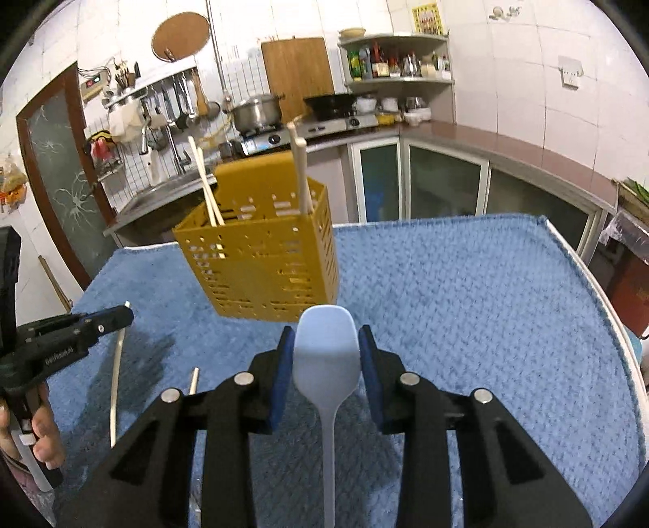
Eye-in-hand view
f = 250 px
Query: Let me know the depth of the spot at pixel (381, 375). (in cm)
Result: The spot at pixel (381, 375) sits about 8.4 centimetres away.
Query: Not the pixel distance, the real one: how far is the spot at pixel (310, 52) from the spot at pixel (267, 328)? (in cm)
Result: Estimated: 172.6 centimetres.
Query: What's the depth of the spot at pixel (267, 328) in this frame? (in cm)
Result: It's 27.7 centimetres away.
Query: Is the spot at pixel (465, 144) nearer to the camera than the spot at pixel (133, 325), or the other way round?
Result: The closer one is the spot at pixel (133, 325).
Query: Find out if the spot at pixel (310, 52) is farther than 48 centimetres from the camera
Result: Yes.
